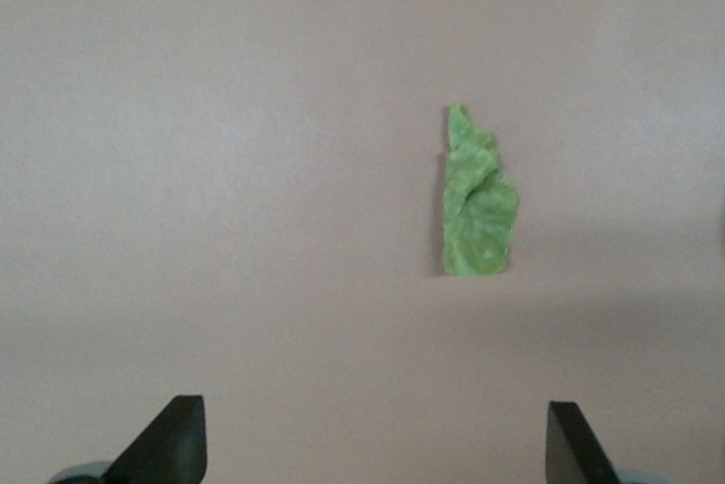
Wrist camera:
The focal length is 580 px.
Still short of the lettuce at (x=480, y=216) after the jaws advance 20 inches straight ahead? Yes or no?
No
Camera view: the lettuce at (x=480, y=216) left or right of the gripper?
Should be right.
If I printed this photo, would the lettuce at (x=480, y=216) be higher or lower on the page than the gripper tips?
The lettuce at (x=480, y=216) is higher in the photo.
